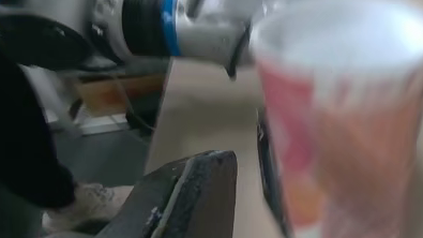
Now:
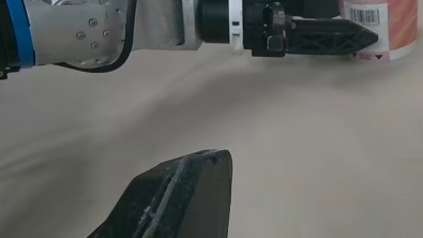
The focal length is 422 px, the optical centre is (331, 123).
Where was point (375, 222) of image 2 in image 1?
out of view
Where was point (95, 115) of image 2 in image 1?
hidden
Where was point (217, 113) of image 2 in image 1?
hidden
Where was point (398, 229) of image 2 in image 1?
out of view
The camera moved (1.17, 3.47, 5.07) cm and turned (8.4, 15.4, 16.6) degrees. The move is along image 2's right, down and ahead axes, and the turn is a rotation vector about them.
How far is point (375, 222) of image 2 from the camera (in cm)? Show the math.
Match in image 1: out of view, so can't triangulate
Depth by eye ≈ 21.0 cm
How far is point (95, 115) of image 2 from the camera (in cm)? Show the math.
Match in image 1: hidden, so can't triangulate
Depth by eye ≈ 33.4 cm
